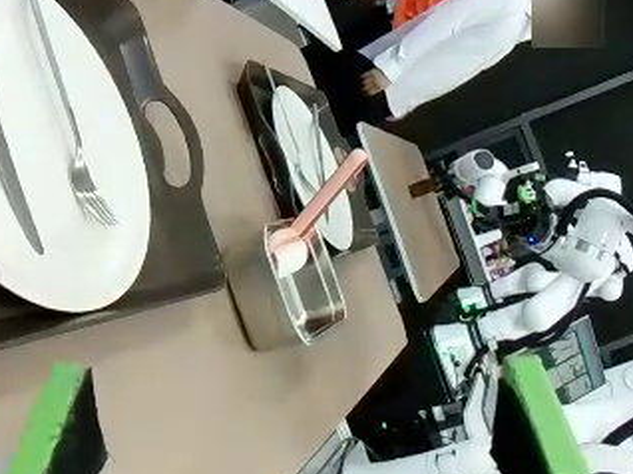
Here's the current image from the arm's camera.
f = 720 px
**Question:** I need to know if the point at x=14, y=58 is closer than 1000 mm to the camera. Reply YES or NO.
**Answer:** YES

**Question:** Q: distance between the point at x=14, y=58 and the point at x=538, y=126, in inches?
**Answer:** about 185.8 in

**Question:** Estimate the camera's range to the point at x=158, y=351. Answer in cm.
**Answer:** about 54.9 cm

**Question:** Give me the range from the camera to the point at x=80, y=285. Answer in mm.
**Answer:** about 450 mm

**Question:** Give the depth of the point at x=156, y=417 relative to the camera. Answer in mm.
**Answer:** about 512 mm

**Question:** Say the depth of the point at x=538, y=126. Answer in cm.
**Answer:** about 480.4 cm

